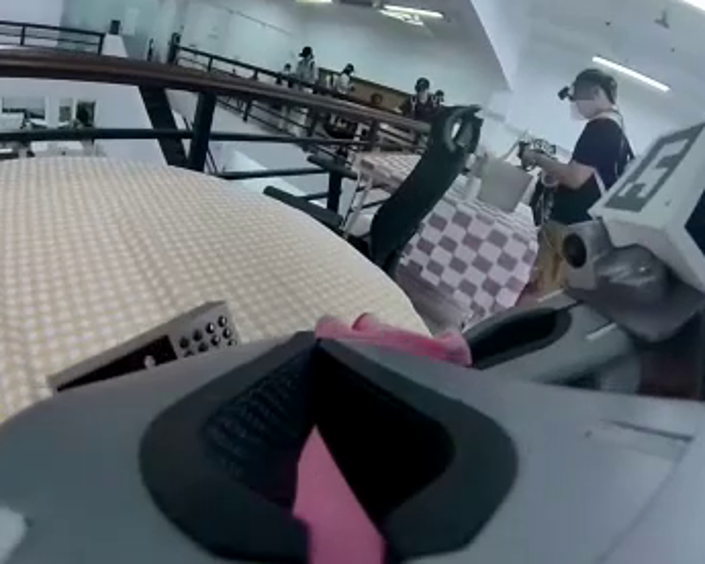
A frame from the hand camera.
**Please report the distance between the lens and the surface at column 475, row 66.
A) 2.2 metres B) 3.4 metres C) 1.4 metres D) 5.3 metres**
D

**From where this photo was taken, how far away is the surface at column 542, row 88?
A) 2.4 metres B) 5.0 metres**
B

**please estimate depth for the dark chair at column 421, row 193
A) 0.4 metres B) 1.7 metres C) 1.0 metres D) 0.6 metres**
C

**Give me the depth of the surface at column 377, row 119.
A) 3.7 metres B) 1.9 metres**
B

